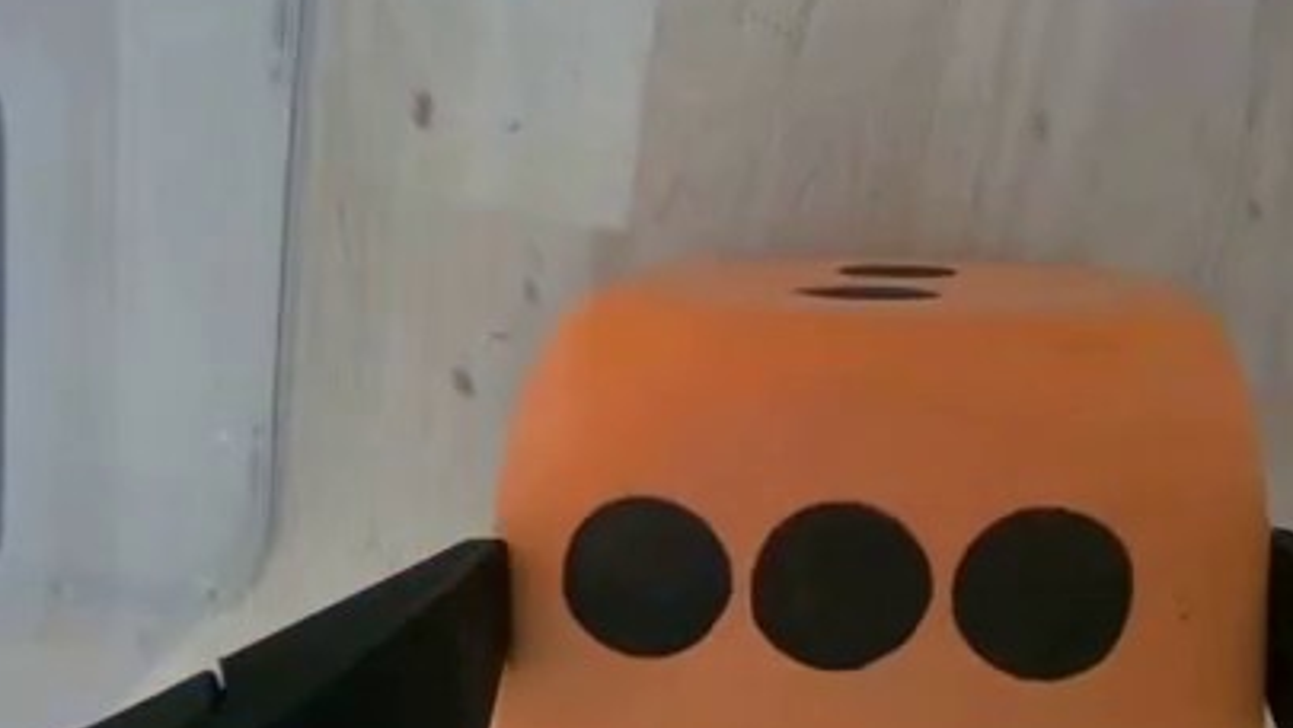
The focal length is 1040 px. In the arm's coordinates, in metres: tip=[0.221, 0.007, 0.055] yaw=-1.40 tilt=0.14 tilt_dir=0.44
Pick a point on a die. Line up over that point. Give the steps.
Die: at (885, 493)
Going straight down, the gripper lands at: (866, 567)
Error right in the image ≈ 0.002 m
Error up in the image ≈ 0.012 m
Image right, in the arm's axes = (cos(yaw), sin(yaw)) = (cos(-1.40), sin(-1.40)) = (0.170, -0.985)
Image up, in the arm's axes = (-sin(yaw), cos(yaw)) = (0.985, 0.170)
Move = error right × image right + error up × image up = 0.002 × (0.170, -0.985) + 0.012 × (0.985, 0.170) = (0.012, 0.000) m
Goal = tip + move = (0.221, 0.007) + (0.012, 0.000) = (0.233, 0.007) m
Distance to move = √(0.012² + 0.000²) = 0.012 m
Already lined up (within 0.02 m)? 0.012 < 0.02, so yes
